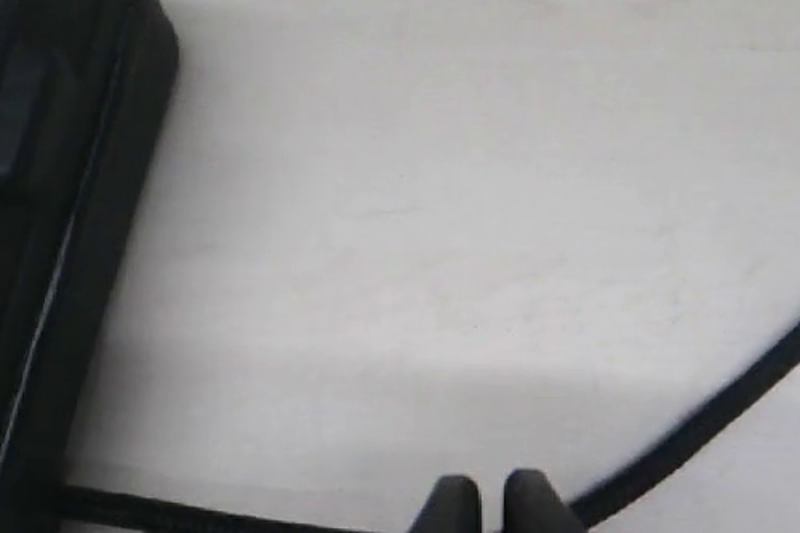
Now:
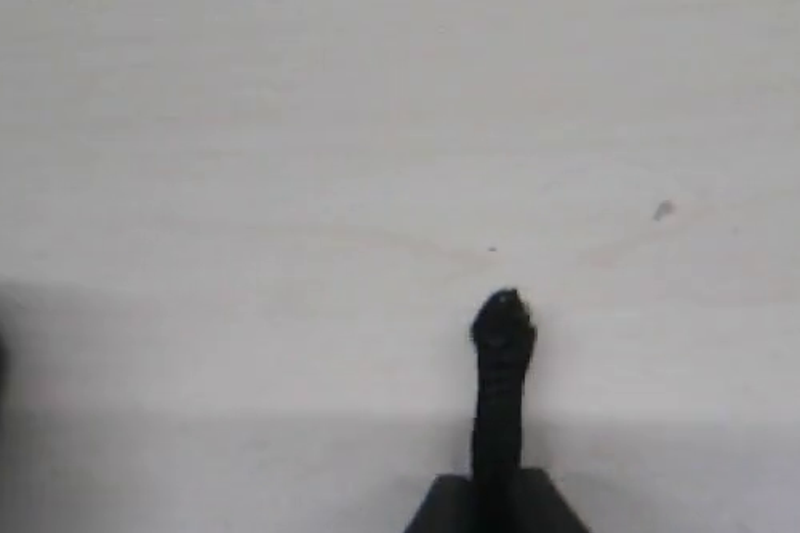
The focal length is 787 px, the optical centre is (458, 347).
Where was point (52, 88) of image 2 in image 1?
out of view
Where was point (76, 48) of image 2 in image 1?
out of view
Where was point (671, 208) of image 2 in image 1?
out of view
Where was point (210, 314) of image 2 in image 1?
[340, 39]
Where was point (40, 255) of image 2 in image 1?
out of view
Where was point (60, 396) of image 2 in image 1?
[221, 92]
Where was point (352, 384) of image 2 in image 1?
[448, 99]
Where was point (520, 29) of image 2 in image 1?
out of view
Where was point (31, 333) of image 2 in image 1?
[199, 44]
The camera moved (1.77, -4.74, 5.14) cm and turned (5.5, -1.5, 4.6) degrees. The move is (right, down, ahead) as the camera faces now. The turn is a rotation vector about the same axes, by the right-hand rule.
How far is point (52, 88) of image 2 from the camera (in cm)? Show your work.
In image 1: out of view, so can't triangulate
Depth ≈ 16.0 cm
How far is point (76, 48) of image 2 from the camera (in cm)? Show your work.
In image 1: out of view, so can't triangulate
Depth ≈ 16.0 cm
